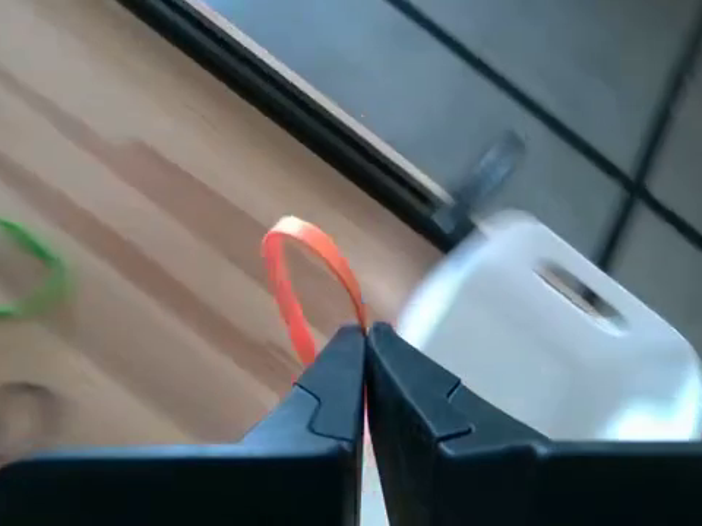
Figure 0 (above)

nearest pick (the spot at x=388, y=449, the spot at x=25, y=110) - the spot at x=388, y=449
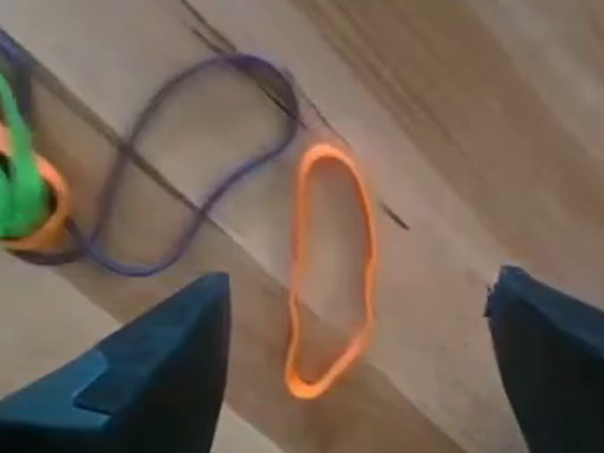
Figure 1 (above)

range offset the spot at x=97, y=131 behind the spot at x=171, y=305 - 6.2cm
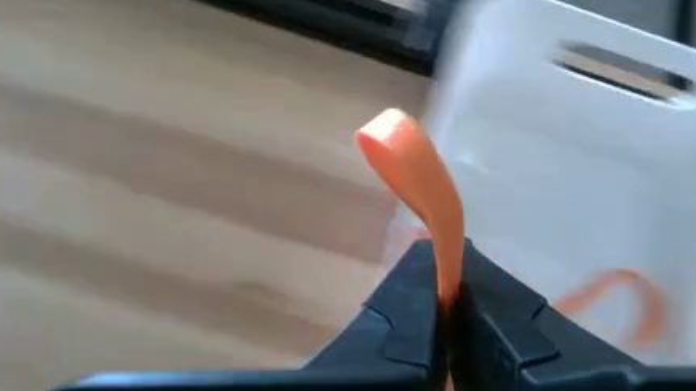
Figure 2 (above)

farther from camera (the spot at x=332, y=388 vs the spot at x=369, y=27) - the spot at x=369, y=27
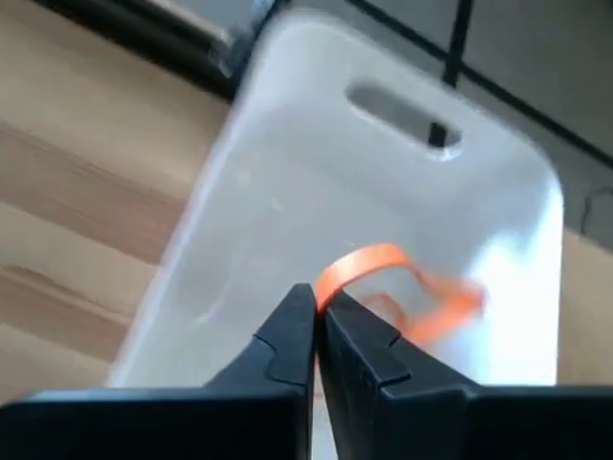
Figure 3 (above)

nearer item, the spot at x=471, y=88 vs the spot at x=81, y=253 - the spot at x=81, y=253
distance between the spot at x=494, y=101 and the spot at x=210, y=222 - 184.0cm
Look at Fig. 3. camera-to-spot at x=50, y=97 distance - 18.4cm
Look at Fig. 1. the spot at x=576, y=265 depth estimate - 17.1cm
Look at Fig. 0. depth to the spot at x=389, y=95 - 150.6cm
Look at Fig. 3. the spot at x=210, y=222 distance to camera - 19.5cm
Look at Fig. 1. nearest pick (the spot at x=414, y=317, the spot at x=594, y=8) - the spot at x=594, y=8
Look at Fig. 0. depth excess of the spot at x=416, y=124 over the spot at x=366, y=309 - 120.6cm
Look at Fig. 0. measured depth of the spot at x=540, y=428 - 29.9cm
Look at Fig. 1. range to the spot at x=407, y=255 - 16.8cm
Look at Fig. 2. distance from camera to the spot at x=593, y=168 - 23.6cm
